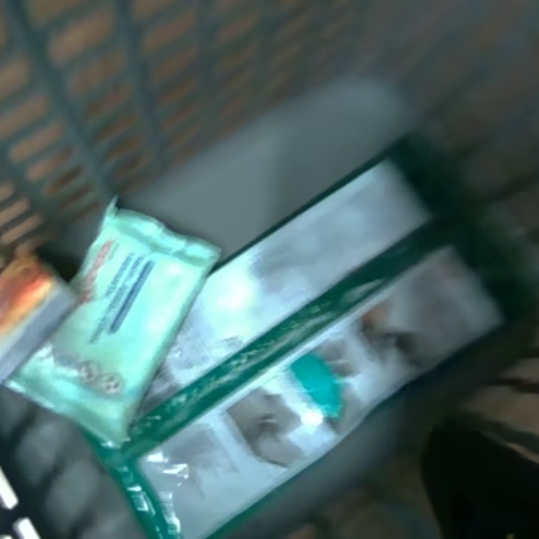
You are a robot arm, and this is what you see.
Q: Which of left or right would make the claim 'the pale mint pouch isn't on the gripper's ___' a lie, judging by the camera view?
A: left
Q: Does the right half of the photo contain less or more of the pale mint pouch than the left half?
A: less
